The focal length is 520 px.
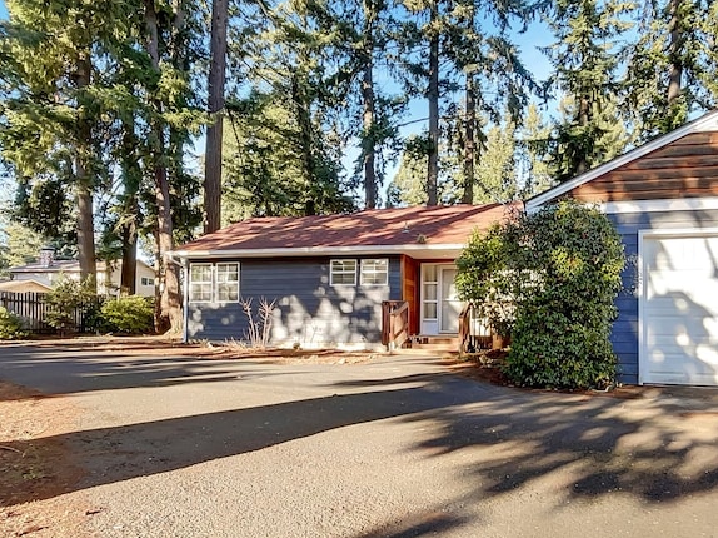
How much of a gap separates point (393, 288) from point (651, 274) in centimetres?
661

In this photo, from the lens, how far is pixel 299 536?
2.82 meters

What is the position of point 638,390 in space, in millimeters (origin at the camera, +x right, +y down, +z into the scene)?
(3882, 1694, 6687)

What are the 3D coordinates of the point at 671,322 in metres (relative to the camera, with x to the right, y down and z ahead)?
(4.54, 0.78, 7.05)

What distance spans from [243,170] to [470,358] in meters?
14.2

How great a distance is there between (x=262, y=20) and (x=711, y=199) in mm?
17407

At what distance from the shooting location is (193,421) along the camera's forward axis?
17.6 feet

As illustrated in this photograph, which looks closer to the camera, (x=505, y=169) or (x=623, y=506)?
(x=623, y=506)

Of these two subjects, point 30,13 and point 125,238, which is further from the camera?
point 125,238

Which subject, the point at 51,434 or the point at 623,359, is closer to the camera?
the point at 51,434

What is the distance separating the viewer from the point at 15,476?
385cm

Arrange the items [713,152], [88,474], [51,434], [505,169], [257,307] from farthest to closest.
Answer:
[505,169]
[257,307]
[713,152]
[51,434]
[88,474]

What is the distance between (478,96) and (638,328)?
16.1 meters

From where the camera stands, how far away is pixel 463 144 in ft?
71.4

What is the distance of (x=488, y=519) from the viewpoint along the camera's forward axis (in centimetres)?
291

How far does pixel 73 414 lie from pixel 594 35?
17.0 m

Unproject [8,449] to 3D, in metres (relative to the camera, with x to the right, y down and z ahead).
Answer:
(-2.81, 1.50, 4.45)

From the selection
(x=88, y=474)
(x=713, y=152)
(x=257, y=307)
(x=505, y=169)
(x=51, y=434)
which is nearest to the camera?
(x=88, y=474)

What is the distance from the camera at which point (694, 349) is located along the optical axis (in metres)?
6.89

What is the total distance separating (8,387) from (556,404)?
7083 mm

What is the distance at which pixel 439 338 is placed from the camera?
1255 cm

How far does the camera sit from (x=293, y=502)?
330 centimetres

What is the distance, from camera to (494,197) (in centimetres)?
3343
